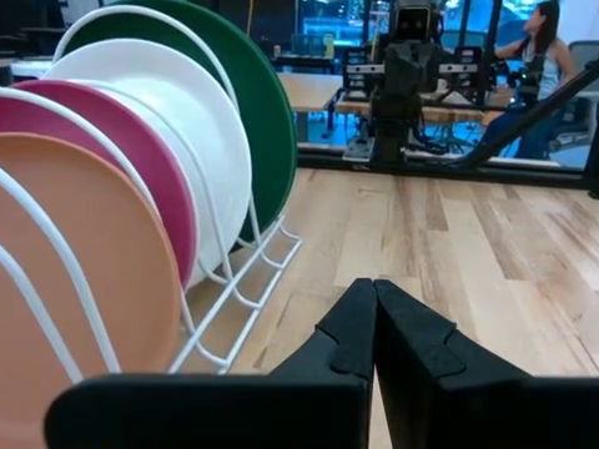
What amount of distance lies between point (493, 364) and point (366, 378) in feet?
0.067

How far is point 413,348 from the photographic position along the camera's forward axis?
6.6cm

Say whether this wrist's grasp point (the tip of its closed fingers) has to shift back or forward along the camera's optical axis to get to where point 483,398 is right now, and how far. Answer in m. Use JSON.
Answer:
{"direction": "back", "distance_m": 0.065}

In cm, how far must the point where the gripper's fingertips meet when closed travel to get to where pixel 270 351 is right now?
20.6

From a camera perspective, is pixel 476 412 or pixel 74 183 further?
pixel 74 183

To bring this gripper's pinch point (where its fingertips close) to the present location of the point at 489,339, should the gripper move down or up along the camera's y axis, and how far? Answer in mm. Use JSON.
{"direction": "down", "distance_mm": 77}

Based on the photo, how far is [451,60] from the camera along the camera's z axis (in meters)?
0.513

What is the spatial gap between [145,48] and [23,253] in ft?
0.627

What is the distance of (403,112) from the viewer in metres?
0.667

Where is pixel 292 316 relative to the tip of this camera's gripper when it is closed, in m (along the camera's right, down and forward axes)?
(-0.025, 0.056, 0.229)

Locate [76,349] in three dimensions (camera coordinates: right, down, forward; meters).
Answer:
(-0.126, 0.072, 0.239)

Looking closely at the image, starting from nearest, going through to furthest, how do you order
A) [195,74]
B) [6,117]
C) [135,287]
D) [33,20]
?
[135,287] < [6,117] < [195,74] < [33,20]

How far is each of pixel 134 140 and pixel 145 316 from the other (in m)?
0.115

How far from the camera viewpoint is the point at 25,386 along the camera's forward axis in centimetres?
24.5

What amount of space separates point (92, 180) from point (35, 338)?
10.0 centimetres

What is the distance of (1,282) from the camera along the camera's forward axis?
0.838 feet

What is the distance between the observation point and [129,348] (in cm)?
23.9

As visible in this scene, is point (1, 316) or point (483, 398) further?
point (1, 316)

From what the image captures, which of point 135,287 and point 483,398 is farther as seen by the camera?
point 135,287

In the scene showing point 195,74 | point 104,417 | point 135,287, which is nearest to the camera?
point 104,417

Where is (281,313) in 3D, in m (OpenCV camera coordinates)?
(-0.014, 0.075, 0.341)

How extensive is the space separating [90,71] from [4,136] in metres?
0.124

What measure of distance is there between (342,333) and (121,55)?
1.148 feet

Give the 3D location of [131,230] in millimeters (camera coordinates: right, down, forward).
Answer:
(-96, 3, 242)

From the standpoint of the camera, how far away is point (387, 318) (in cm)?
8.2

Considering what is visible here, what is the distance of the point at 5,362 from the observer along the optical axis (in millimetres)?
249

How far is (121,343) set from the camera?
0.787 feet
